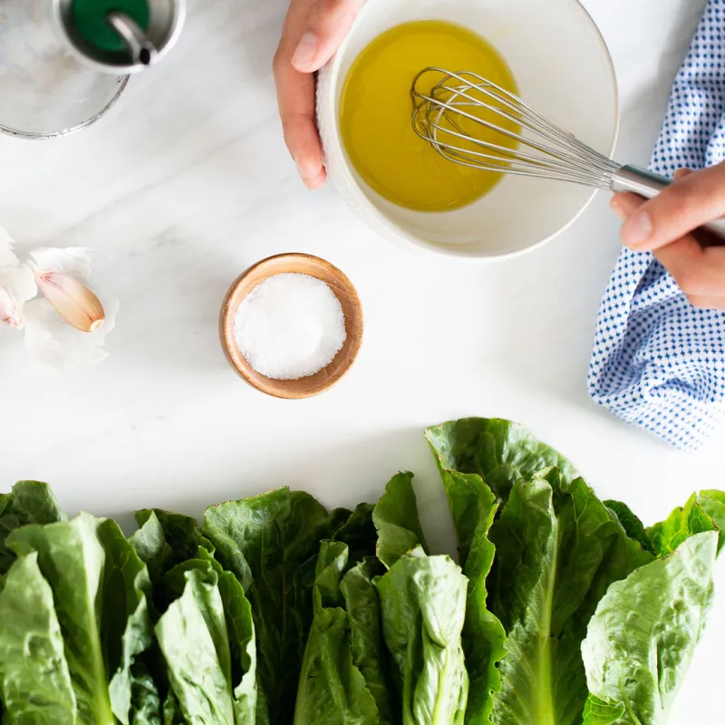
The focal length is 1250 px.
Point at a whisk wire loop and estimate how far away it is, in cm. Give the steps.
Position in the image: (503, 123)
Opposite edges: (410, 91), (612, 179)
Span in pixels = √((612 − 410)² + (179 − 91)²) = 220 px
True span ≈ 9.2 cm
Distance from the camera = focal length × true span / span in pixels = 1250 × 9.2 / 220 = 52.3 cm
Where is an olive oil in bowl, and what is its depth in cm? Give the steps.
Position in the image: (393, 112)
Opposite edges: (410, 208), (420, 20)
Span in pixels = √((420 − 410)² + (208 − 20)²) = 188 px
True span ≈ 7.9 cm
Distance from the camera = focal length × true span / span in pixels = 1250 × 7.9 / 188 = 52.5 cm
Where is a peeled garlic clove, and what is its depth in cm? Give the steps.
Position in the image: (72, 300)
Opposite edges: (35, 270), (101, 325)
Span in pixels = √((101 − 35)² + (325 − 270)²) = 86 px
True span ≈ 3.7 cm
Distance from the camera = focal length × true span / span in pixels = 1250 × 3.7 / 86 = 53.8 cm
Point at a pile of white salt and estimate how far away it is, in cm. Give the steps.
Position in the image: (290, 326)
Opposite edges: (237, 345), (342, 307)
Span in pixels = √((342 − 237)² + (345 − 307)²) = 112 px
True span ≈ 4.9 cm
Distance from the camera = focal length × true span / span in pixels = 1250 × 4.9 / 112 = 54.7 cm
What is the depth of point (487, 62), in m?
0.527
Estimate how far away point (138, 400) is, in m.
0.554
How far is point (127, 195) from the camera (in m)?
0.546
